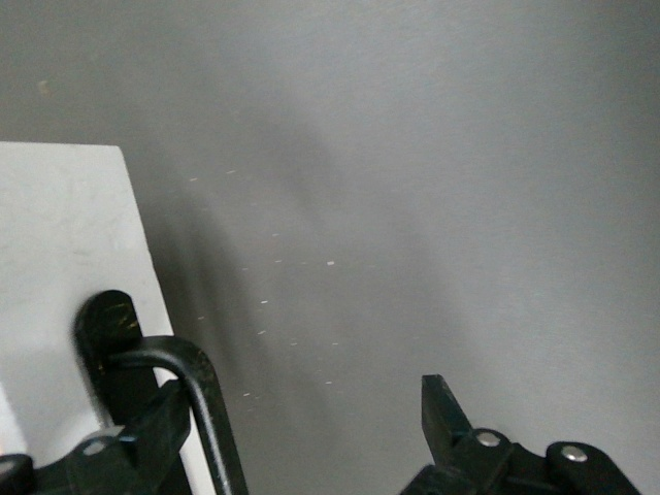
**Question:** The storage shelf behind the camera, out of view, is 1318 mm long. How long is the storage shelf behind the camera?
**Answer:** The storage shelf is 1318 mm long.

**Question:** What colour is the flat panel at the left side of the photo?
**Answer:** White or off-white

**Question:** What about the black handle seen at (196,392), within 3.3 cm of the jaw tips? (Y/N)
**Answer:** N.

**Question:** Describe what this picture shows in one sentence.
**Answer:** Two black gripper fingers reach in from the bottom edge over a plain grey surface dotted with small pale specks, with a white panel and a curved black handle at the left.

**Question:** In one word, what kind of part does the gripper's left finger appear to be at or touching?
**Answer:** Handle

